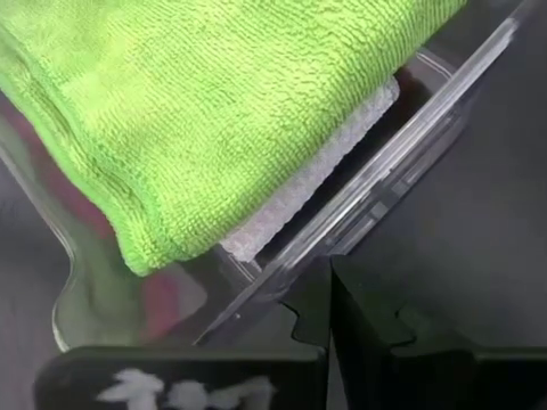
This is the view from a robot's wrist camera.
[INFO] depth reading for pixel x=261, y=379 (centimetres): 3.5
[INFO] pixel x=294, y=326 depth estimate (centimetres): 6.3
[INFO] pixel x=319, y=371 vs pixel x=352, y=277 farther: pixel x=352, y=277
